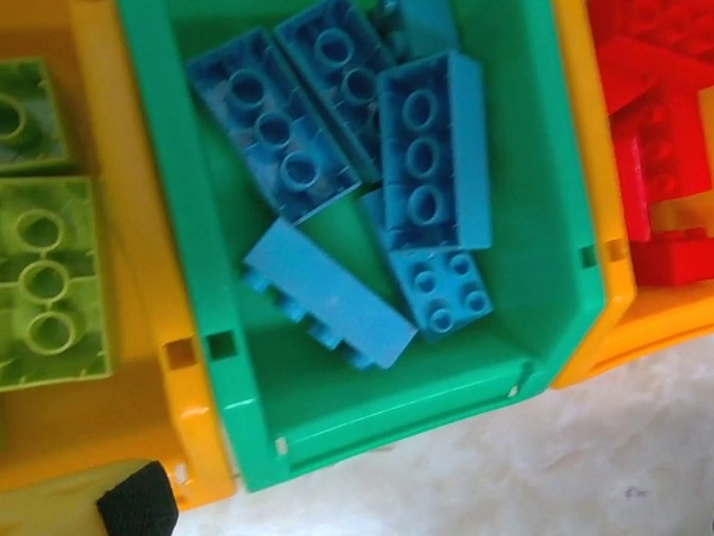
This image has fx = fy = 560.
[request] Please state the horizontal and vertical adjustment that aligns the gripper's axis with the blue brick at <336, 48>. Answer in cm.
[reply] Left by 3.9 centimetres, then up by 6.2 centimetres.
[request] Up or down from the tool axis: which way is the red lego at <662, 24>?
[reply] Up.
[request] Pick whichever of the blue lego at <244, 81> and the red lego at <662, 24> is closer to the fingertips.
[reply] The blue lego.
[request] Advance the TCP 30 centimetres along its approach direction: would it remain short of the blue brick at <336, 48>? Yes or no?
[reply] No.
